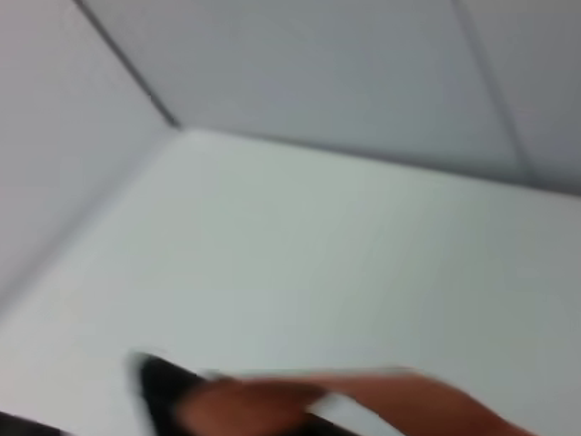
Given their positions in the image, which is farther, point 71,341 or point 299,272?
point 71,341

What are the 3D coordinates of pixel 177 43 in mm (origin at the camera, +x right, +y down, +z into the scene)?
(-92, -142, 721)

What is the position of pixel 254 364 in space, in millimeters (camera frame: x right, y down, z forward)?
(-25, 100, 587)

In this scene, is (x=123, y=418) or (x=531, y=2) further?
(x=123, y=418)

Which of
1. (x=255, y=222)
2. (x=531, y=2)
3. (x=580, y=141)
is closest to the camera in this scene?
(x=531, y=2)

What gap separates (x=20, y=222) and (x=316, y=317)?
0.315 meters

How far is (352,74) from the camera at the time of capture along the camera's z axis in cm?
59.9

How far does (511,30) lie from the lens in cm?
45.8

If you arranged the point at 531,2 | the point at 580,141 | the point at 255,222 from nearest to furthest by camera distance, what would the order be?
the point at 531,2 → the point at 580,141 → the point at 255,222

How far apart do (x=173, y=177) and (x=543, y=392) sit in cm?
47.8

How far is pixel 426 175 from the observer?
63.3 centimetres

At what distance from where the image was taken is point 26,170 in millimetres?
760

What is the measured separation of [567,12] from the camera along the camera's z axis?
0.424 metres

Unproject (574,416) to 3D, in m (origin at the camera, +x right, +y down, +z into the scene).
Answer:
(0.143, 0.100, 0.426)

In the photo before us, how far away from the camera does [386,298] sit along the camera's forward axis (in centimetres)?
56.2

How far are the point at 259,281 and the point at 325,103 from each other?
0.142 m

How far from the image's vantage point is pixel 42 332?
2.491 ft

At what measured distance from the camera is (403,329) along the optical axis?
21.03 inches

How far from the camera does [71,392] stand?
674 mm

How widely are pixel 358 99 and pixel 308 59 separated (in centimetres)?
4.5

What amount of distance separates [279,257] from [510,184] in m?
0.182

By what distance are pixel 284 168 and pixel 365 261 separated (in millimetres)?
169

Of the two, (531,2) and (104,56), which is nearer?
(531,2)
